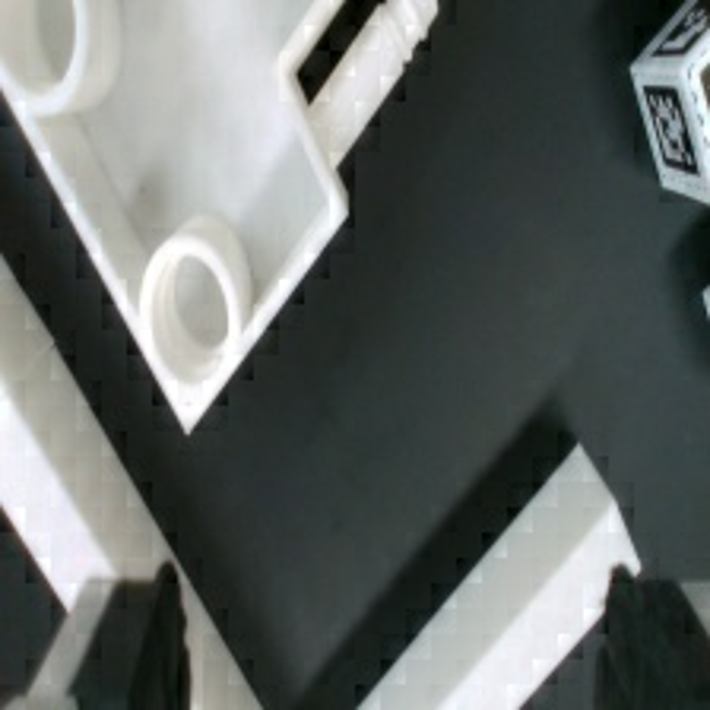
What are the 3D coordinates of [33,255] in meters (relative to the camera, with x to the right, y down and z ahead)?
(-0.122, -0.020, 0.188)

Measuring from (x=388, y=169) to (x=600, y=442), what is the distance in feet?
0.36

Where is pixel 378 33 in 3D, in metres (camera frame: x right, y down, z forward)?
(0.006, -0.059, 0.165)

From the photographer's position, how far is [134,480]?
205 millimetres

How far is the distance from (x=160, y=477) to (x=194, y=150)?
0.08m

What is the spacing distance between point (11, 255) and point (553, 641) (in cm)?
21.9

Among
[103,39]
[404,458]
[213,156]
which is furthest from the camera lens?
[404,458]

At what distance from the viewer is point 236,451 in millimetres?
204

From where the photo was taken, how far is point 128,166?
0.18 m

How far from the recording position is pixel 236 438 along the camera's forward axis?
20.4 cm

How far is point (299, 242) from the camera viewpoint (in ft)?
0.62

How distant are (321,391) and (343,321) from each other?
19 millimetres

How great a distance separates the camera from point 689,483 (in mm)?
214

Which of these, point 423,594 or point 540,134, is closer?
point 540,134

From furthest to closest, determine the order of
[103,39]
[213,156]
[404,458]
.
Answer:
[404,458] > [213,156] > [103,39]

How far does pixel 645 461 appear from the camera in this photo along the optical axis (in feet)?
0.69

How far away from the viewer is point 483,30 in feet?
0.59

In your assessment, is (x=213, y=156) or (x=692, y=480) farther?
(x=692, y=480)

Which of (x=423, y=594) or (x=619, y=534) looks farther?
(x=423, y=594)

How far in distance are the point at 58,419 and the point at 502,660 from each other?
172 millimetres

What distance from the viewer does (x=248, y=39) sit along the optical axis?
0.583ft

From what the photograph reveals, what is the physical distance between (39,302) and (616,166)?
22.1 centimetres

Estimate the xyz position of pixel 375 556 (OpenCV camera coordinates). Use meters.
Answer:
(0.007, 0.050, 0.215)
